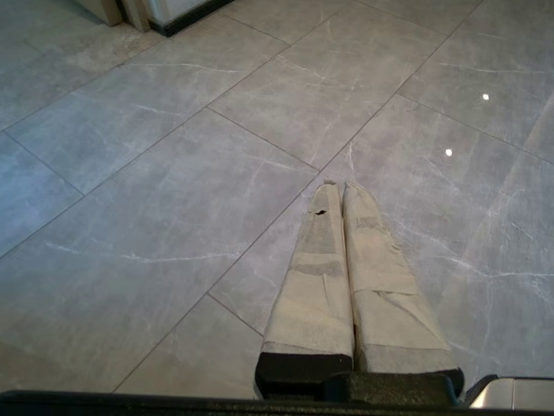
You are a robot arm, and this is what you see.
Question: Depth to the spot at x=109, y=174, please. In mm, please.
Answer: Maybe 985 millimeters.

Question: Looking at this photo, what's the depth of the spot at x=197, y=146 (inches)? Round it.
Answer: It's 41 inches away.

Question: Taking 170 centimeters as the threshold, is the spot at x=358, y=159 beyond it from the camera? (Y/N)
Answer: N.

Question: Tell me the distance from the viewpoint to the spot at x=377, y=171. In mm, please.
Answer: Estimated at 963 millimeters.

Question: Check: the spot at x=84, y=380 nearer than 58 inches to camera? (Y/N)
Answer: Y.

